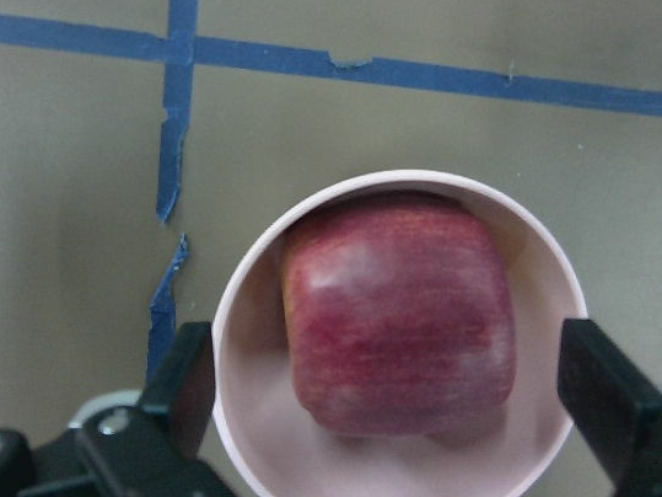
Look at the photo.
Aligning the fingers with the bowl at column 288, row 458, as seen in the wrist camera, takes a vertical move of 5.6 cm down.
In the wrist view, the vertical jog that puts the tool tip in line with the apple is 0.5 cm up.
Laterally, the bowl lies away from the gripper tips by 3.1 cm to the left.
Lining my fingers up with the apple takes a sideways move of 0.5 cm to the right.
The bowl lies ahead of the gripper tips, along the gripper axis, by 2.5 cm.
